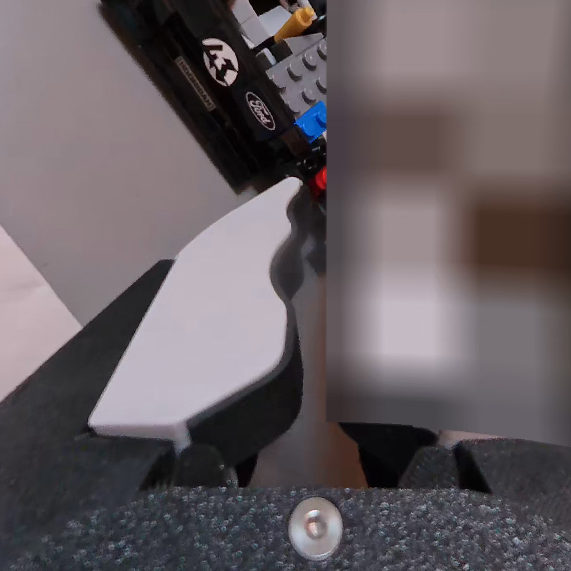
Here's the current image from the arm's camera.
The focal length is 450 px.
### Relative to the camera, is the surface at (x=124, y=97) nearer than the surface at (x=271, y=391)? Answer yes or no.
No.

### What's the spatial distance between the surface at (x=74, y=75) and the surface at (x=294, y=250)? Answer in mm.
About 75 mm.

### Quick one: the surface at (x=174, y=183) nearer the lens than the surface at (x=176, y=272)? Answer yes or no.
No.

